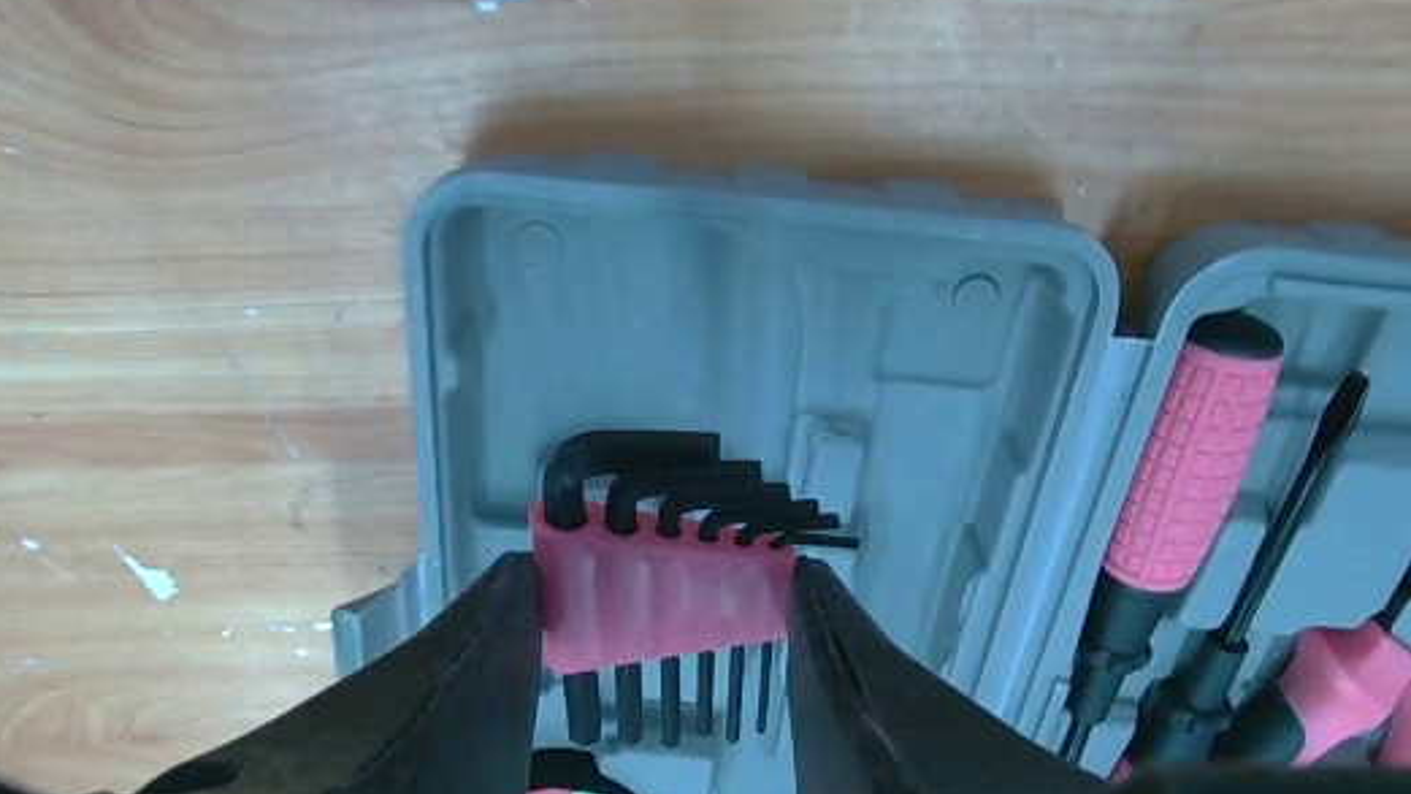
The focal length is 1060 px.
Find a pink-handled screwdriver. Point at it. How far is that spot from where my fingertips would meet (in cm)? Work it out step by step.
Where the fingertips would meet: pixel (666, 589), depth: about 14.9 cm
Pink-handled screwdriver: pixel (1187, 483), depth: about 19.7 cm
Forward = object depth - fingertip depth = 19.7 - 14.9 = 4.8 cm
Right of the fingertips: about 9.6 cm
Down from the fingertips: about -1.3 cm
Total distance = sqrt(forward^2 + right^2 + down^2) = sqrt(4.8^2 + 9.6^2 + (-1.3)^2) = 10.8 cm
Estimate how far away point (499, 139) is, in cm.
19.0
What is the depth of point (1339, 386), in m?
0.199
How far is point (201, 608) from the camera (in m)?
0.253
